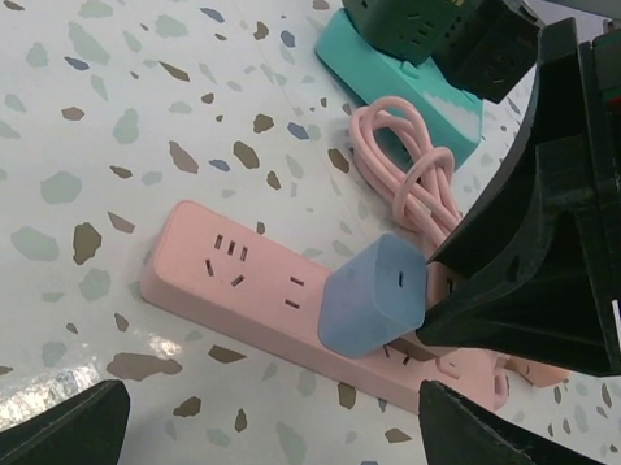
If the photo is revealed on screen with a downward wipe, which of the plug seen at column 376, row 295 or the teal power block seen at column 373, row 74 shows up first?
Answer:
The teal power block
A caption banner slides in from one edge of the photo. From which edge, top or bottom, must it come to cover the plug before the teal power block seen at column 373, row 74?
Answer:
Bottom
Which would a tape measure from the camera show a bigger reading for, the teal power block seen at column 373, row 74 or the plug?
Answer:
The teal power block
